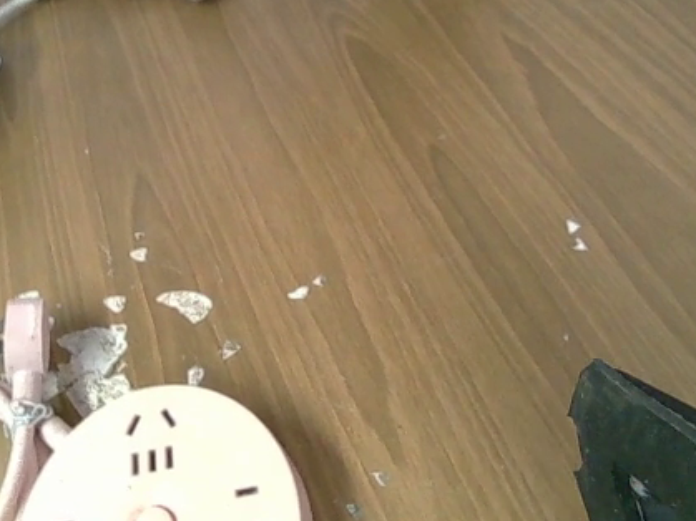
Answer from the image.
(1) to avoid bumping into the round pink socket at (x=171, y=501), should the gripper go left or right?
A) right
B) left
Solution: A)
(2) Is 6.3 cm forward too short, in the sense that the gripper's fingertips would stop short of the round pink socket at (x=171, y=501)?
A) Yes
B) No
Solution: A)
